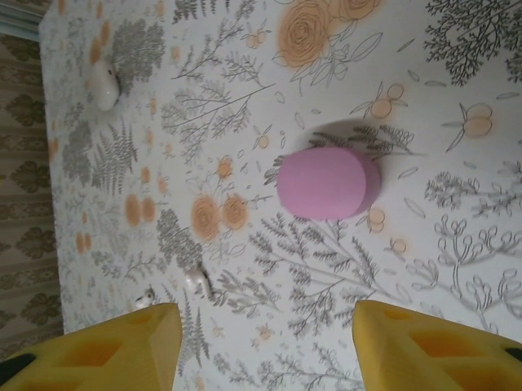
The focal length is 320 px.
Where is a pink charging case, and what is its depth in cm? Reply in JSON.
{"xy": [327, 183], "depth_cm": 17.3}
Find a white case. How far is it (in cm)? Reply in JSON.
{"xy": [103, 84], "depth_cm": 38.5}
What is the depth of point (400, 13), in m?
0.166
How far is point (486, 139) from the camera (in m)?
0.144
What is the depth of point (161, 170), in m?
0.338
